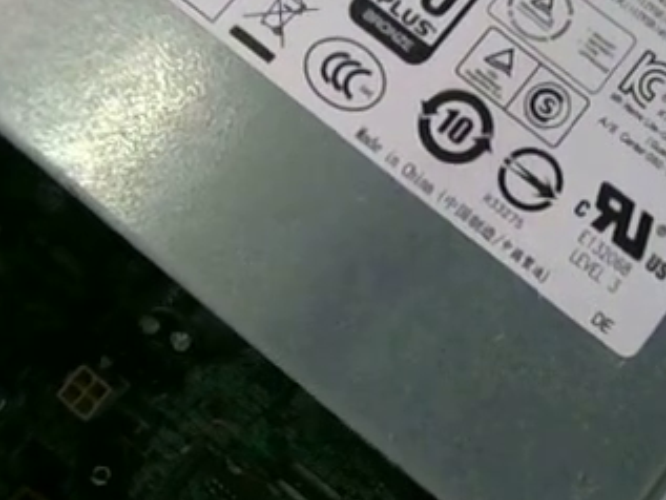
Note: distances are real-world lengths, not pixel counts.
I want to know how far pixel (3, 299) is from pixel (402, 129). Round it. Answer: Estimated: 17 cm.
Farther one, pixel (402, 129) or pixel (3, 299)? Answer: Pixel (3, 299) is the more distant one.
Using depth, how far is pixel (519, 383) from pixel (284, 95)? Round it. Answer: It's about 3 cm.
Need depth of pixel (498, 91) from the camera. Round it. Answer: Pixel (498, 91) sits about 8 cm away.
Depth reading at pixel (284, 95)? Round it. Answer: It's roughly 8 cm from the lens.
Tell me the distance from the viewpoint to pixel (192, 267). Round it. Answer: Roughly 7 cm.
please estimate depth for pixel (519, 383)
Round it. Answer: Pixel (519, 383) sits about 7 cm away.
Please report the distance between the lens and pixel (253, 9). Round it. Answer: Pixel (253, 9) sits about 8 cm away.
